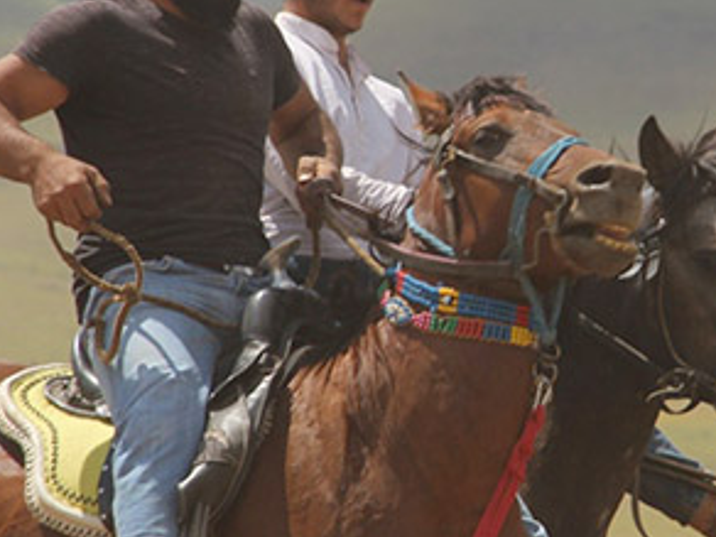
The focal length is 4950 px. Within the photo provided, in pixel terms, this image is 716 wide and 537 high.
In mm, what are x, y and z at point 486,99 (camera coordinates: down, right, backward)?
(-465, 354, -13614)

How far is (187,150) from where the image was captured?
46.4 feet

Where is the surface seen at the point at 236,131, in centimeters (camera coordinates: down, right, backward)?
(-39, -35, -1427)

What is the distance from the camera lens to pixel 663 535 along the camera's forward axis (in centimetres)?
6463

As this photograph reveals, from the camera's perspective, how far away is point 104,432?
1425cm

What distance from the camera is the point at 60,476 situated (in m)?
14.2

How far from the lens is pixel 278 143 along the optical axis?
15.1 meters

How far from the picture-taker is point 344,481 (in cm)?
1308

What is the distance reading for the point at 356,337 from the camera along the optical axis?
1366 centimetres

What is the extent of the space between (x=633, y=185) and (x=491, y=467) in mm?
1168

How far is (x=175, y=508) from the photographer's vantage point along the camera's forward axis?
1315 cm

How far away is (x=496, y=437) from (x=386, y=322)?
0.58m

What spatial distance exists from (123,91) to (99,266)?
61cm

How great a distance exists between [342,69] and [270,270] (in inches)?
66.8

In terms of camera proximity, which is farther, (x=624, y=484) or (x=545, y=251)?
(x=624, y=484)

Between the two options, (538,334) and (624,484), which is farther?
(624,484)

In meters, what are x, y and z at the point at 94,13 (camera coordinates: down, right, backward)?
(-0.72, -0.74, -13.99)

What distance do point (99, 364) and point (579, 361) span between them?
1969 millimetres

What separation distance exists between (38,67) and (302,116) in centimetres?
136

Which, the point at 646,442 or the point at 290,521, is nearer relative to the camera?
the point at 290,521

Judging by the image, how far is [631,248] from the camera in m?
12.2
